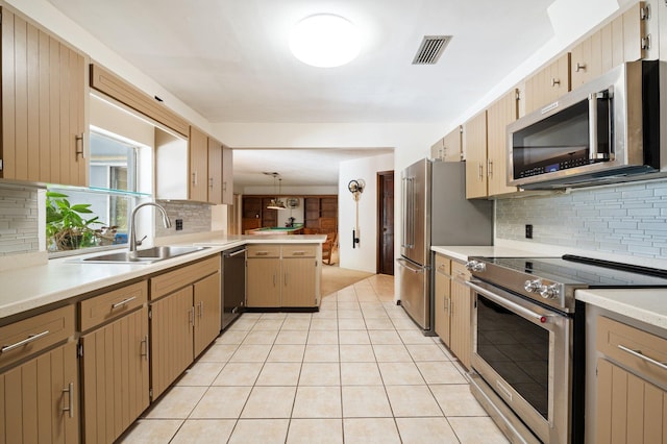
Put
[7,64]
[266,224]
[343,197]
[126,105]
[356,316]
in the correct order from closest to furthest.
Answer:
[7,64]
[126,105]
[356,316]
[343,197]
[266,224]

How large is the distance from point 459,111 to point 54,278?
3.87m

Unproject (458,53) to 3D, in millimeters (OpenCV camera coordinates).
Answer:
(963, -1301, 2355)

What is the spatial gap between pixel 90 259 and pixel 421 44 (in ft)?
8.85

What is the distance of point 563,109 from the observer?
1.51 m

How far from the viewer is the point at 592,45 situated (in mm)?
1486

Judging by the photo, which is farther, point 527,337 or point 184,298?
point 184,298

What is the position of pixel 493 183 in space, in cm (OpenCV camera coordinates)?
(123, -29, 235)

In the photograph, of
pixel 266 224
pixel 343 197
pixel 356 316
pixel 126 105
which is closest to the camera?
pixel 126 105

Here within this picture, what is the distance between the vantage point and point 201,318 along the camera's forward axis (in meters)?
2.43

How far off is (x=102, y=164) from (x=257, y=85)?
148 cm

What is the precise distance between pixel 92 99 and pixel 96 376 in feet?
6.20

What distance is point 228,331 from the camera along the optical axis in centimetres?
307

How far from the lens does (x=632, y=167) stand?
4.09 ft

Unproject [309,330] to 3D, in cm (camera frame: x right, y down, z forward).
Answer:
(-25, 111, 310)

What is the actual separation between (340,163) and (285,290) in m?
4.06

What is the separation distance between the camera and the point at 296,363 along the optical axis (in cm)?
241

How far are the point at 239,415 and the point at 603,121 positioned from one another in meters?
2.34

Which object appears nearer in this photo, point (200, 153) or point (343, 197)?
point (200, 153)

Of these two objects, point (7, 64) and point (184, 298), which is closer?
point (7, 64)

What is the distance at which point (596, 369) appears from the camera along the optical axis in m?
1.12

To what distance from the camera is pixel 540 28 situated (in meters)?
2.04

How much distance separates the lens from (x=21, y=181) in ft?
4.60
